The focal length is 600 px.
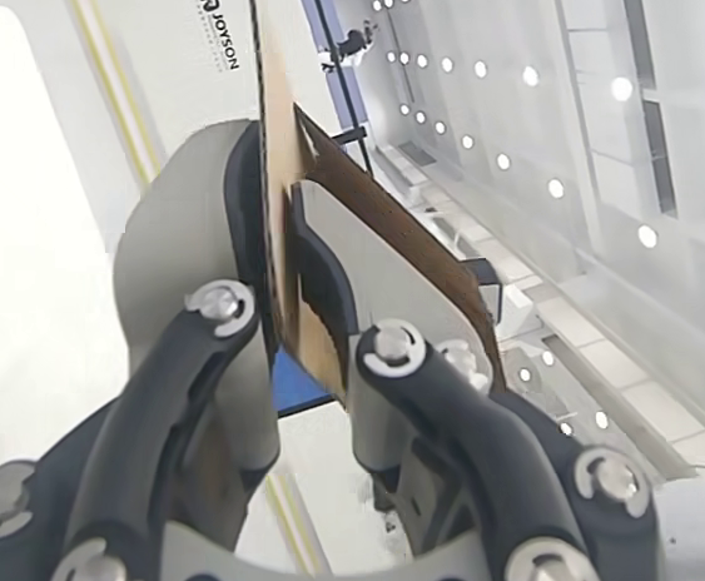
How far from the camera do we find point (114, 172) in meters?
2.67

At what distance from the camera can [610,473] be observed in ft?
0.26

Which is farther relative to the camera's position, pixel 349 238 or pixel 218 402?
pixel 349 238

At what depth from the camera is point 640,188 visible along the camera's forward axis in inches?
227.04

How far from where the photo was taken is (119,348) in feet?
2.30

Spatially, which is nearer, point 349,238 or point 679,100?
point 349,238

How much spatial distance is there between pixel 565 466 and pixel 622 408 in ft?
23.13

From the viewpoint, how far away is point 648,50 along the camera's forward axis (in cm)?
492.9

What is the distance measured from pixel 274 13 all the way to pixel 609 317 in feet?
18.04

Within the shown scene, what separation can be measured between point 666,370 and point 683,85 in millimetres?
2949

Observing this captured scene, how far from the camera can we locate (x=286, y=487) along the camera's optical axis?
12.756 feet

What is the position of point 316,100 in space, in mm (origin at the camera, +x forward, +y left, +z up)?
(2999, 187, 973)

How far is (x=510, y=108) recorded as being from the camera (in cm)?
713.3

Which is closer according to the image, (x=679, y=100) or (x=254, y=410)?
(x=254, y=410)

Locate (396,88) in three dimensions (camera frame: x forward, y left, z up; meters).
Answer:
(7.998, -0.613, 2.768)

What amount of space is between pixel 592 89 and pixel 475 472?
21.133ft

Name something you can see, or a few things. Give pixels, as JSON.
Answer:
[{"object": "carton", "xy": [279, 137]}]

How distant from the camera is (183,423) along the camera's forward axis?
8.1 centimetres
